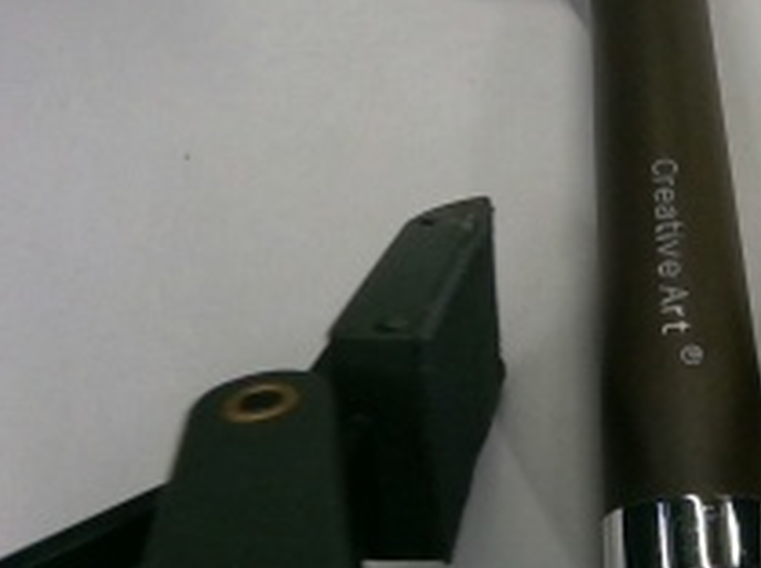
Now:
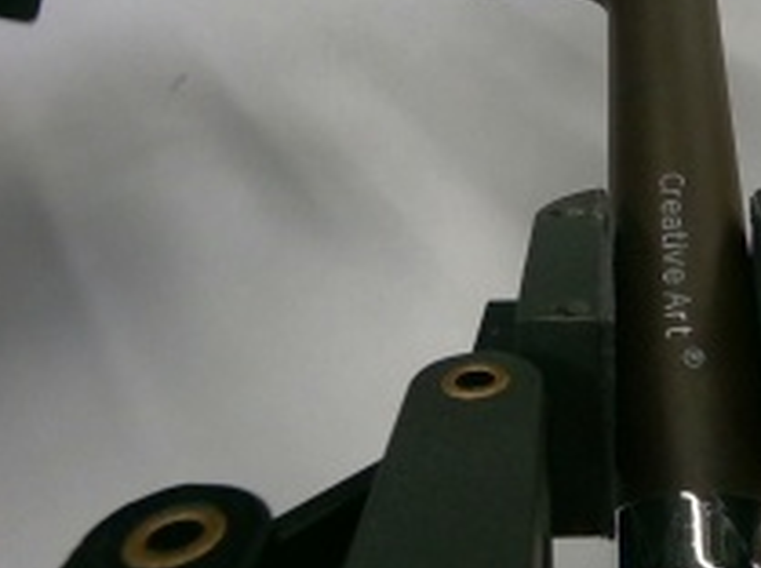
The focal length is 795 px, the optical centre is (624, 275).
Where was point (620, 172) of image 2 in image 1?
on the gripper
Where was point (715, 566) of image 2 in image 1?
moved
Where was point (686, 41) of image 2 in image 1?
moved
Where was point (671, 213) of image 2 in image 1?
moved
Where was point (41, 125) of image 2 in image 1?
out of view
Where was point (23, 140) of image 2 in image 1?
out of view
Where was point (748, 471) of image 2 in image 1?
on the gripper
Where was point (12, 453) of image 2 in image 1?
out of view
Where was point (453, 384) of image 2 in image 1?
on the gripper
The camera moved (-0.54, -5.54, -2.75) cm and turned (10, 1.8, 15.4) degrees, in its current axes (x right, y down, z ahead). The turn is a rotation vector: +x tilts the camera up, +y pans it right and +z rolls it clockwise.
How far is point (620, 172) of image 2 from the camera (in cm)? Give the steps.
Same point in image 1: it moves with the camera, so can't triangulate
Estimated depth ≈ 10.3 cm
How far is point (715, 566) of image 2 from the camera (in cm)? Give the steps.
Same point in image 1: it moved, so can't triangulate
Estimated depth ≈ 7.5 cm
